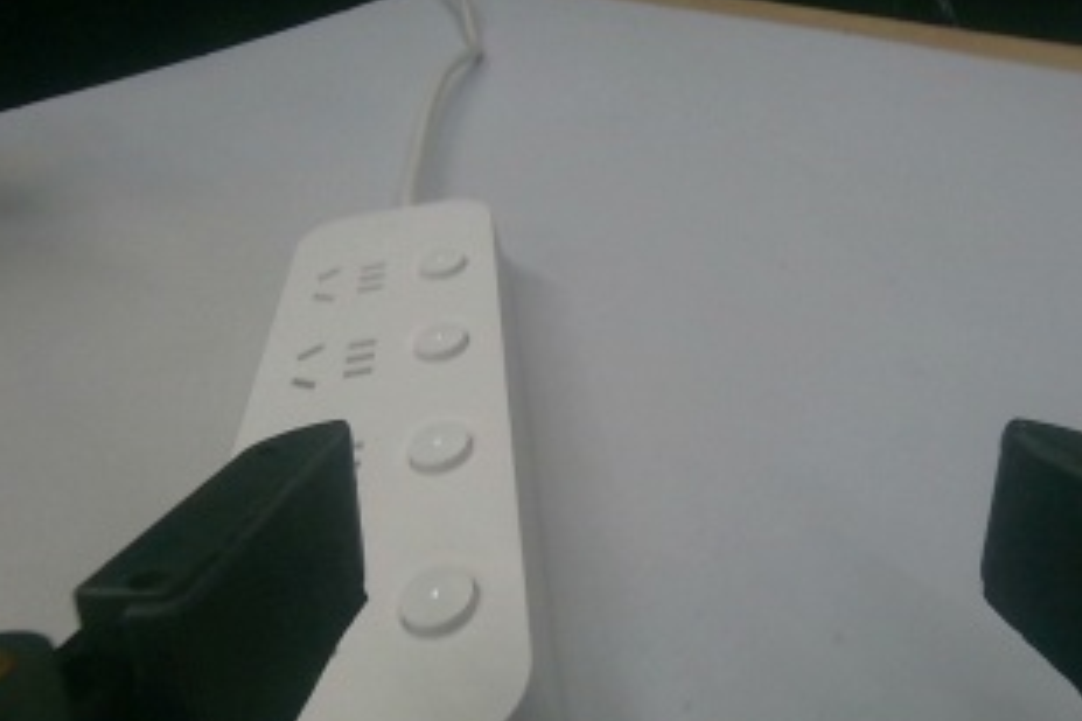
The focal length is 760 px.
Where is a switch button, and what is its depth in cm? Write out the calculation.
Pixel: (435, 600)
Edge pixels: (400, 602), (474, 602)
Apparent span = 474 - 400 = 74 px
Real span: about 1.4 cm
Depth = focal length * real span / apparent span = 760 * 1.4 / 74 = 14.4 cm
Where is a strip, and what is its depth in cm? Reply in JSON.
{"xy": [393, 498], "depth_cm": 16.3}
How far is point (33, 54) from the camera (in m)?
0.548
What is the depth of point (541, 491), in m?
0.205
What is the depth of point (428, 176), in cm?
36.2
